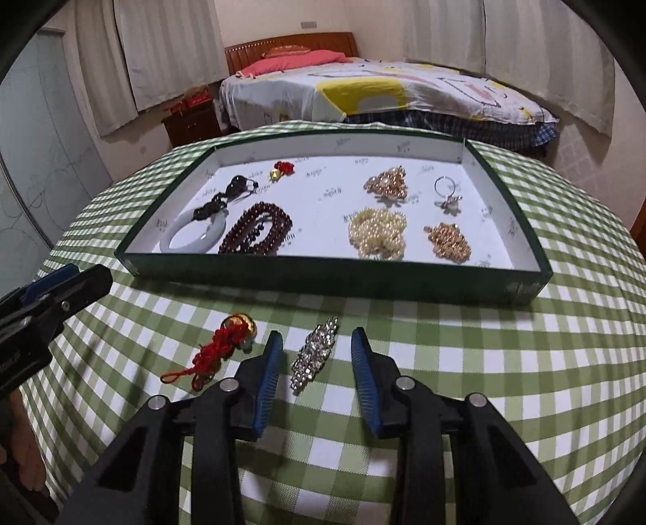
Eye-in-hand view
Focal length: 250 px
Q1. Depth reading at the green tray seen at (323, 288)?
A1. about 146 mm

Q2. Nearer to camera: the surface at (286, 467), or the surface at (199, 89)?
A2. the surface at (286, 467)

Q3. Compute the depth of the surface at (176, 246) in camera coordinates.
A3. about 206 mm

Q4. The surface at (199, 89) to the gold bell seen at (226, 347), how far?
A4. about 2291 mm

